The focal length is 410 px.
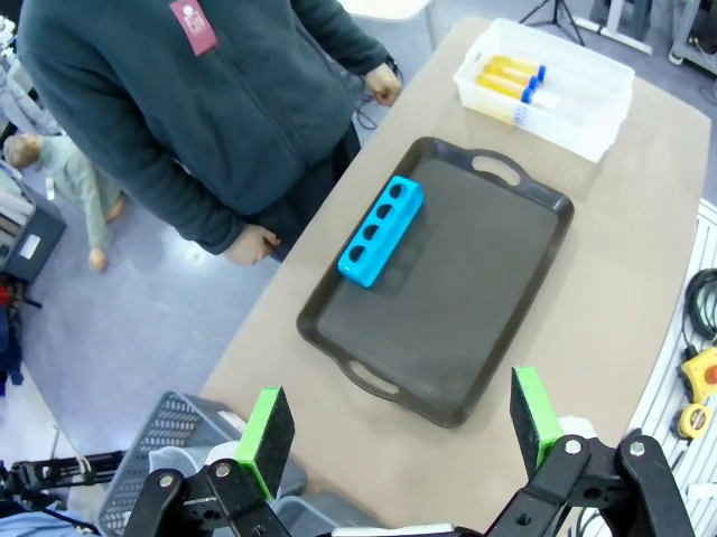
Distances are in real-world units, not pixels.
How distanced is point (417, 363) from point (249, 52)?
518 millimetres

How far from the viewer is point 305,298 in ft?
2.108

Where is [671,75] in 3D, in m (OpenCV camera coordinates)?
(1.562, -1.007, 1.438)

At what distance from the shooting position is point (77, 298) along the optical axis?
1975mm

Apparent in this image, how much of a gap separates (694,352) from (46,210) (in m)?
3.065

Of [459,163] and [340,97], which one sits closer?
[459,163]

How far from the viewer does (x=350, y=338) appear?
1.974ft

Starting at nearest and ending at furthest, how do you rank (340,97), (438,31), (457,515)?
(457,515) → (340,97) → (438,31)

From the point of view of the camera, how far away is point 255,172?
2.153ft

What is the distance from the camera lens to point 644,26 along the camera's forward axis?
146.7 cm

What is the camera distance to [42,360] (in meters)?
1.913

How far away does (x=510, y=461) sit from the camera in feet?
1.629

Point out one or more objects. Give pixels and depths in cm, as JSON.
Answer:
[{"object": "black tray", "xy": [475, 297], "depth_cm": 57.7}, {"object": "white lattice bin", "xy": [582, 95], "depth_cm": 64.7}, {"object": "small blue four-hole rack", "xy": [381, 228], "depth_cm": 58.4}]

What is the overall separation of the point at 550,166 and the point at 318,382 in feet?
1.691

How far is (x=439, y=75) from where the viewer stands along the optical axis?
0.731 m

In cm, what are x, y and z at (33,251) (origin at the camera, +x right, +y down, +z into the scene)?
(-216.0, -15.5, 204.5)

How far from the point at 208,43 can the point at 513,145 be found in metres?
0.514

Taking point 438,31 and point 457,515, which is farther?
point 438,31
